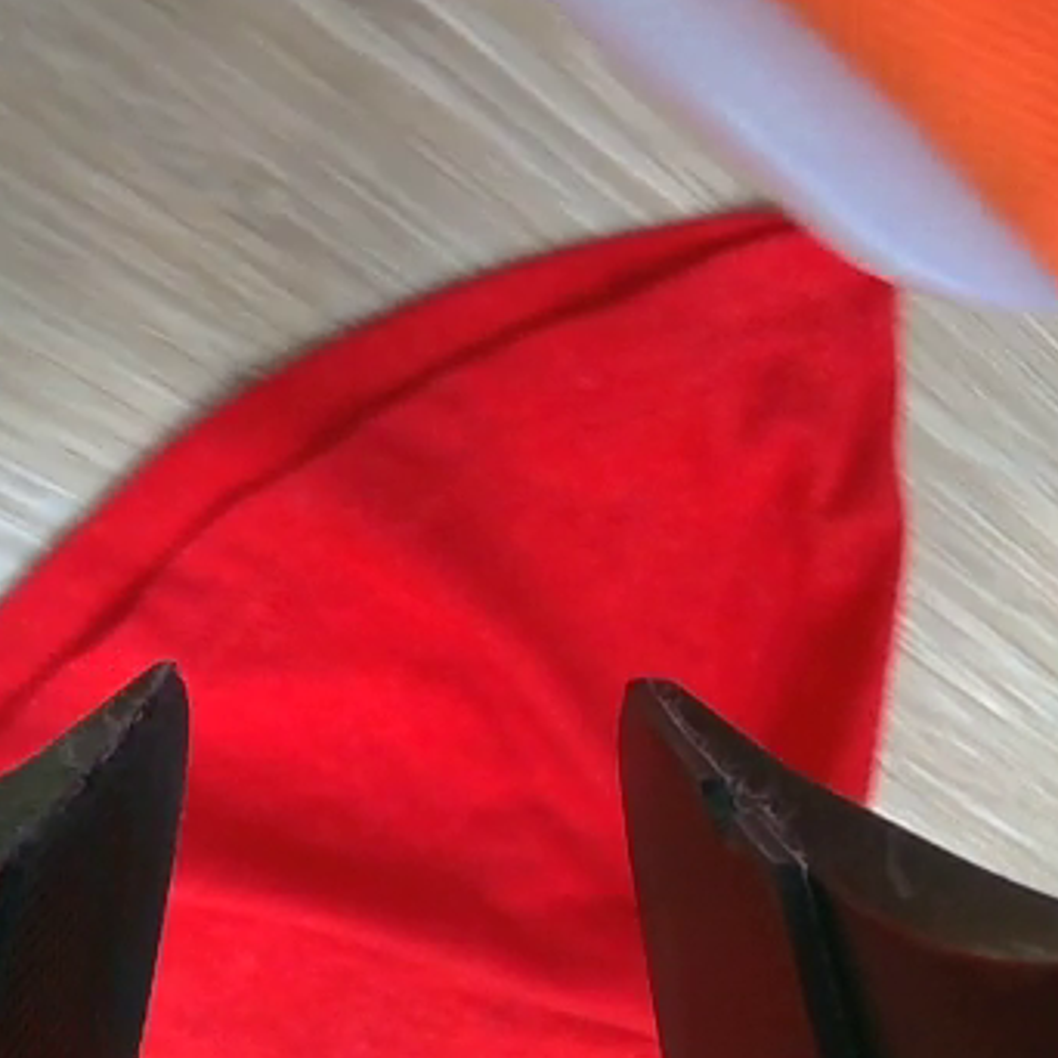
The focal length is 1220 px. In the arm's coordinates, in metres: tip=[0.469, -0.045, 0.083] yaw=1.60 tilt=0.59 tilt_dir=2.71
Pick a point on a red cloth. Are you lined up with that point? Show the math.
Red cloth: at (598, 468)
Going straight down, the gripper lands at: (305, 534)
Offset right in the image ≈ 0.053 m
Offset up in the image ≈ 0.007 m
Image right, in the arm's axes = (cos(yaw), sin(yaw)) = (cos(1.60), sin(1.60)) = (-0.029, 1.000)
Image up, in the arm's axes = (-sin(yaw), cos(yaw)) = (-1.000, -0.029)
Move = offset right × image right + offset up × image up = 0.053 × (-0.029, 1.000) + 0.007 × (-1.000, -0.029) = (-0.009, 0.053) m
Goal = tip + move = (0.469, -0.045) + (-0.009, 0.053) = (0.460, 0.008) m
Distance to move = √((-0.009)² + 0.053²) = 0.054 m
Lined up (within 0.02 m)? 0.054 ≥ 0.02, so no
